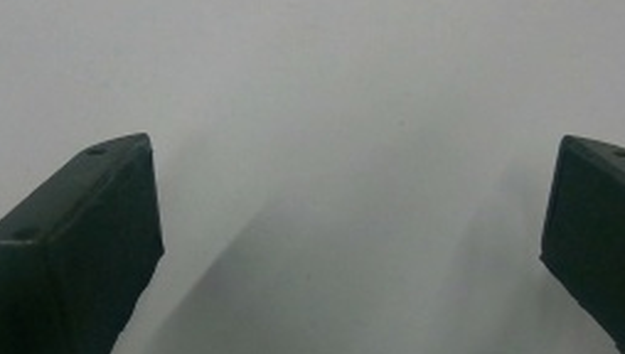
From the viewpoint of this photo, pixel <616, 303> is 8.2 cm away.
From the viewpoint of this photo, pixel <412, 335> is 10.3 cm away.
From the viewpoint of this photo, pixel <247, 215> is 11.8 cm away.
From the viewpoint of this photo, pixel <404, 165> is 12.1 cm away.
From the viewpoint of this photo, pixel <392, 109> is 12.8 cm away.
